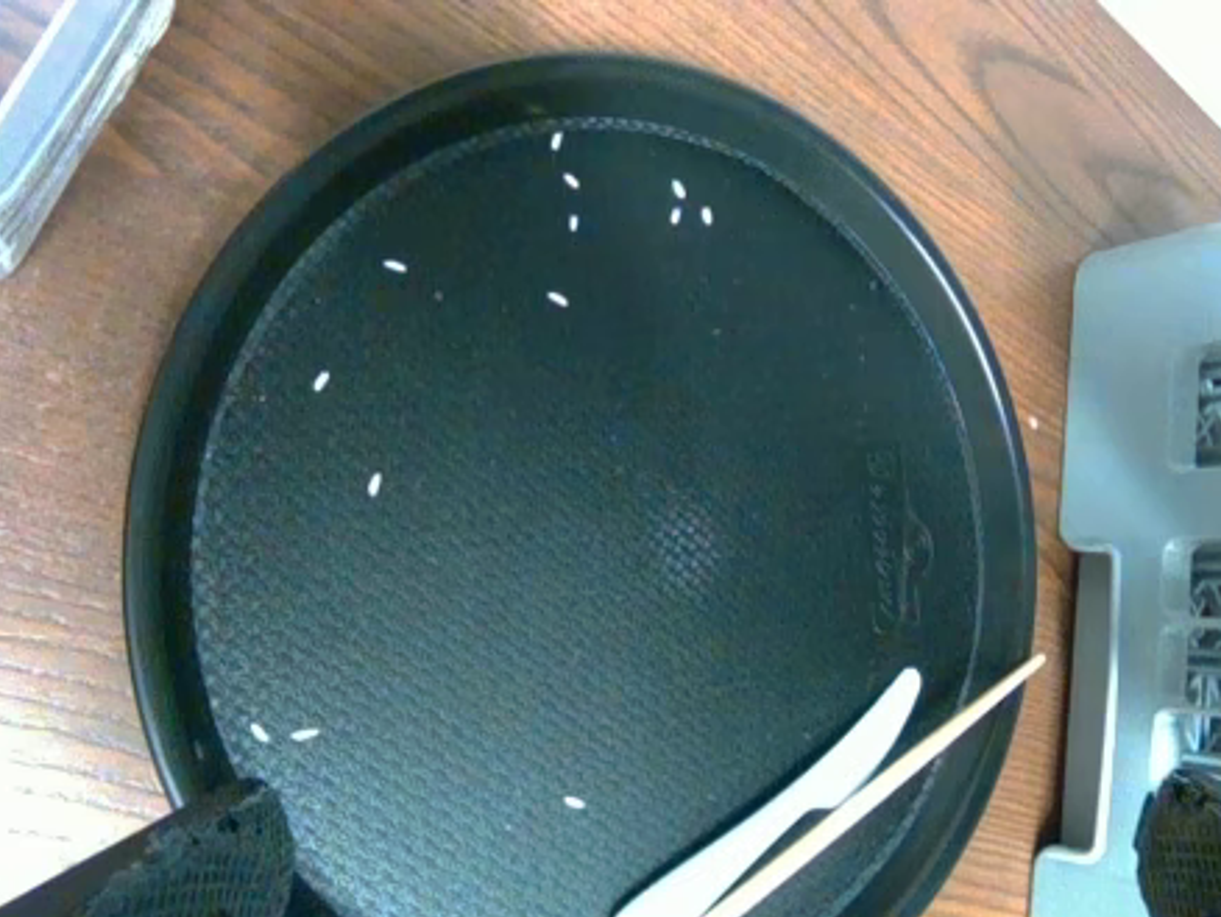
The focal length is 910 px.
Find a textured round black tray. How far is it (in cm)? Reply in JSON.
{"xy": [578, 491], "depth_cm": 32.0}
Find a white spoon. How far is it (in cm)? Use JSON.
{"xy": [670, 904], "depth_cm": 32.4}
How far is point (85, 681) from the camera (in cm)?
24.1
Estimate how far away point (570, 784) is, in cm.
31.2
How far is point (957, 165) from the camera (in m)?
0.449
